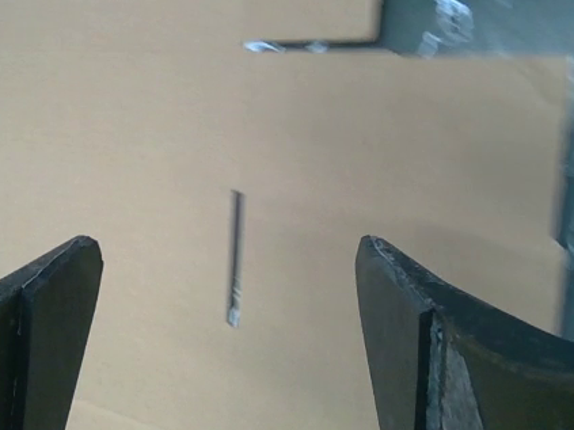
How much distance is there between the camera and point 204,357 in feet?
0.889

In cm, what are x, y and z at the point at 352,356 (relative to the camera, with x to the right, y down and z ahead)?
(2.6, 5.6, 24.2)

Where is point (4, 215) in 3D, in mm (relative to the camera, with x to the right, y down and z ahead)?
(-154, 0, 311)

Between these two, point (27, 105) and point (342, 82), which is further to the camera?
point (27, 105)

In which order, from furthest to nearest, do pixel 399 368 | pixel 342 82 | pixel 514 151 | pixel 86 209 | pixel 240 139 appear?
pixel 86 209 → pixel 240 139 → pixel 342 82 → pixel 514 151 → pixel 399 368

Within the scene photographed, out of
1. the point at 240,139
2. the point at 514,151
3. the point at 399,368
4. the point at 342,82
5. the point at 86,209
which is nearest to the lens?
the point at 399,368

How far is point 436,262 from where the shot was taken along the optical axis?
0.734 ft

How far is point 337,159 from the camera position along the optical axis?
234 millimetres

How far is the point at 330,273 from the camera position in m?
0.241

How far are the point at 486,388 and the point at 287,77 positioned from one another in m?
0.183

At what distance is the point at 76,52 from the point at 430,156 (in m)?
0.177

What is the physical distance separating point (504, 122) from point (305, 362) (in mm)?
124

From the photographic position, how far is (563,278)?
0.681 ft

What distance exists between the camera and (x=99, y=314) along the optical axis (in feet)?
0.960

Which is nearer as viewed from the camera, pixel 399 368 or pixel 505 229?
pixel 399 368

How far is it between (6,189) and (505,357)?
0.972ft

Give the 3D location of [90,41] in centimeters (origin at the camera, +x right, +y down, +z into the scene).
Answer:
(-9.5, -8.4, 27.5)

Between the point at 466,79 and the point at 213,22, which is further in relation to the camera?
the point at 213,22

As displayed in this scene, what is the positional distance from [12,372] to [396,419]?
6.9cm

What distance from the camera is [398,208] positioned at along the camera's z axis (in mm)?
227

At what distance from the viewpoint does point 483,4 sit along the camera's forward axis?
0.674 ft

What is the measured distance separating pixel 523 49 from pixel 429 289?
0.429 feet

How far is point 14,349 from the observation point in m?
0.095
